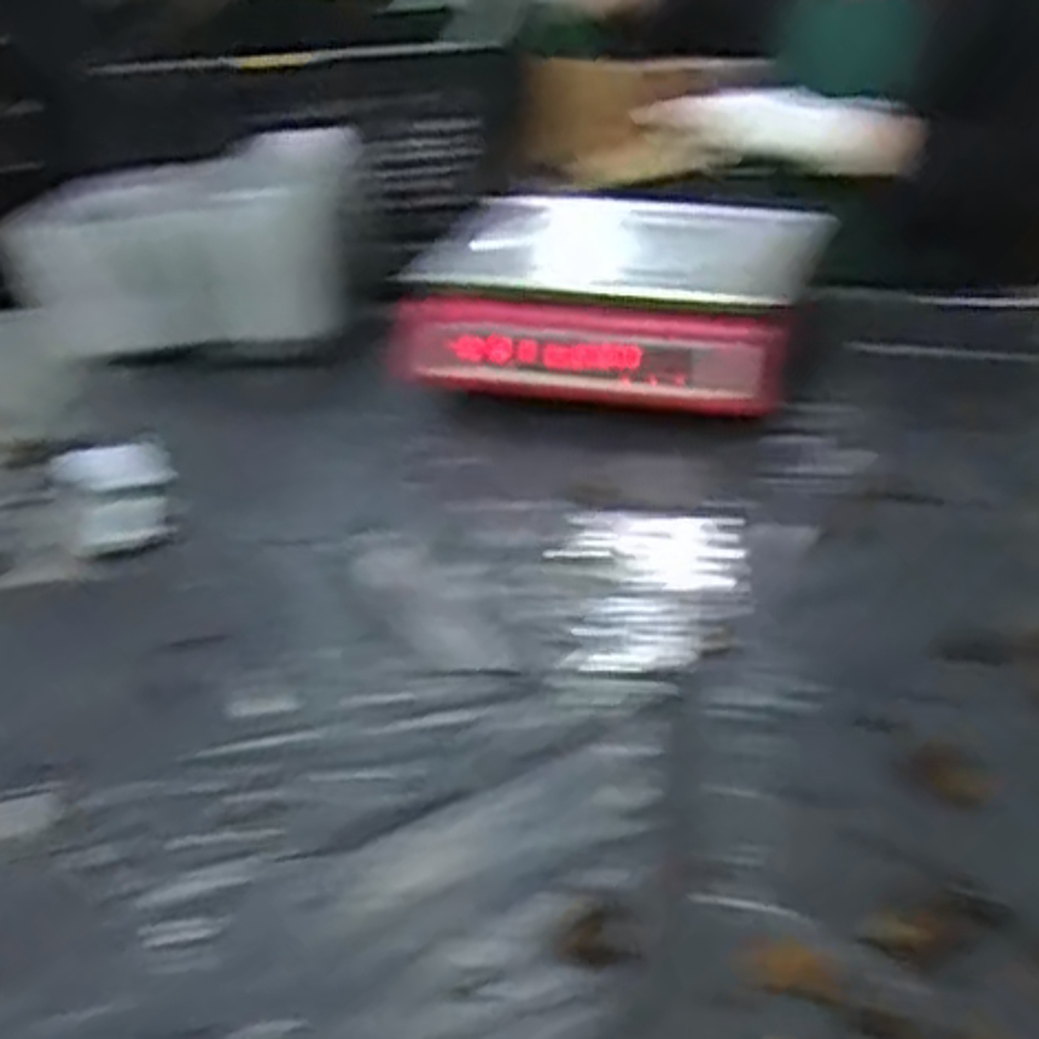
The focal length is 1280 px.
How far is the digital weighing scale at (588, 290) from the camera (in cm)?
117.4
